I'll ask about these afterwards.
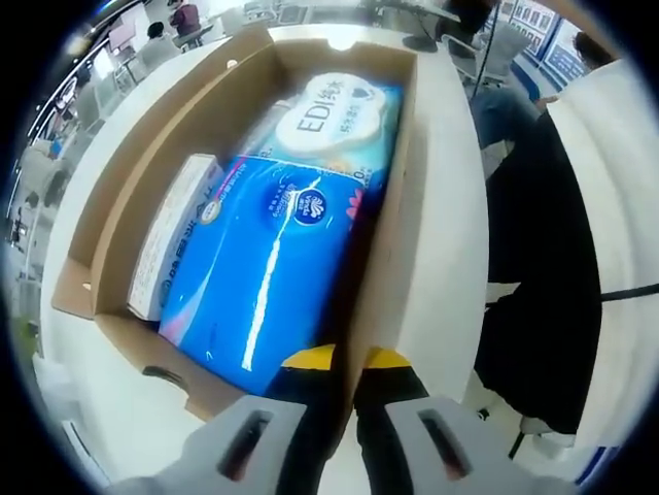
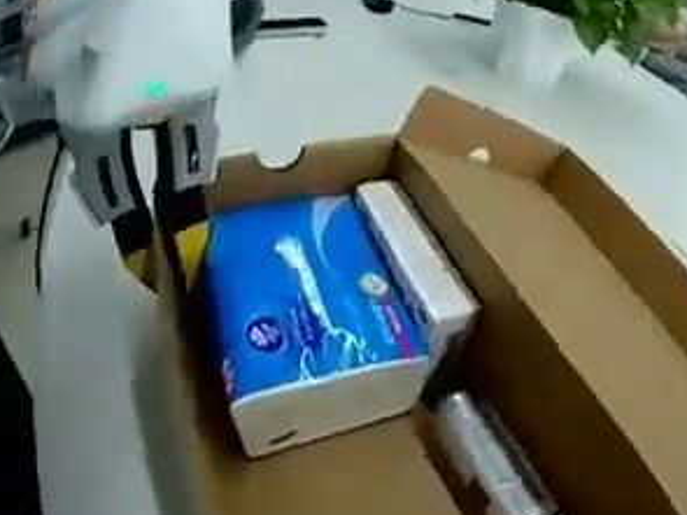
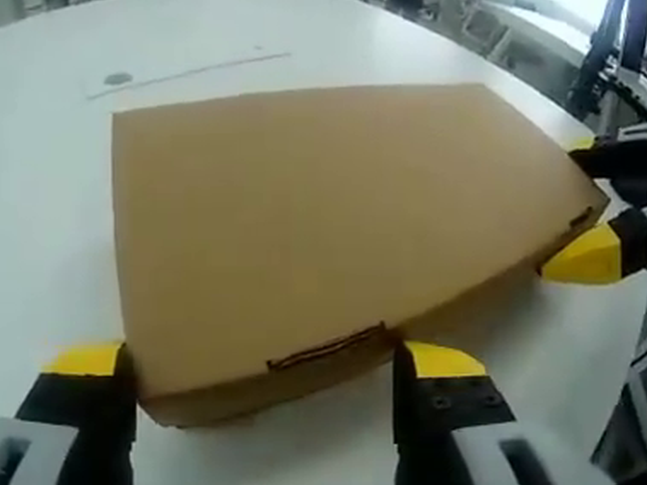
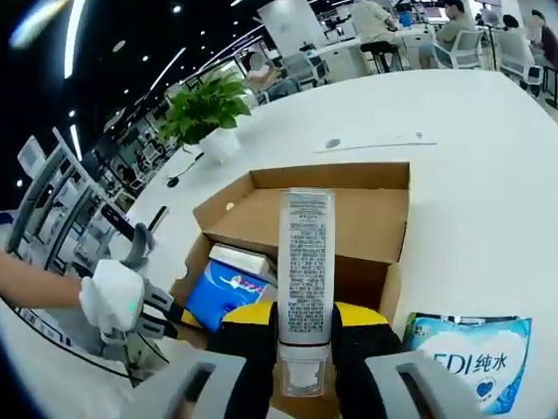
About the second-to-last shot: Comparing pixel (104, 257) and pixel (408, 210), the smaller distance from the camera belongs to pixel (408, 210).
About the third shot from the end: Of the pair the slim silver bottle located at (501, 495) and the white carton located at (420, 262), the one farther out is the white carton.
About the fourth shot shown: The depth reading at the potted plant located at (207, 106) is 626 mm.
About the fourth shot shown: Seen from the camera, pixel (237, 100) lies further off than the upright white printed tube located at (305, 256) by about 574 mm.
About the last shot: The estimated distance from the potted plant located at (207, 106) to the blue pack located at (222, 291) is 605 mm.
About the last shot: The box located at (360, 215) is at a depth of 247 mm.
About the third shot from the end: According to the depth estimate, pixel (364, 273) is 259 mm from the camera.
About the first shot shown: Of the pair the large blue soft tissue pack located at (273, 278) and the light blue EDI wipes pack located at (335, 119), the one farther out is the light blue EDI wipes pack.
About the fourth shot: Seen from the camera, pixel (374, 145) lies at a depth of 409 mm.
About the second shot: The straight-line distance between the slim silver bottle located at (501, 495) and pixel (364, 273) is 131 mm.
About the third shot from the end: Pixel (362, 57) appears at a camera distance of 691 mm.
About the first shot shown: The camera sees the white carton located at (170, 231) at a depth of 103 mm.
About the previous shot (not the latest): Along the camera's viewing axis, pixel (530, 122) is 241 mm out.
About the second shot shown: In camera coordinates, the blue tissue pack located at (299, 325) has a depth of 228 mm.
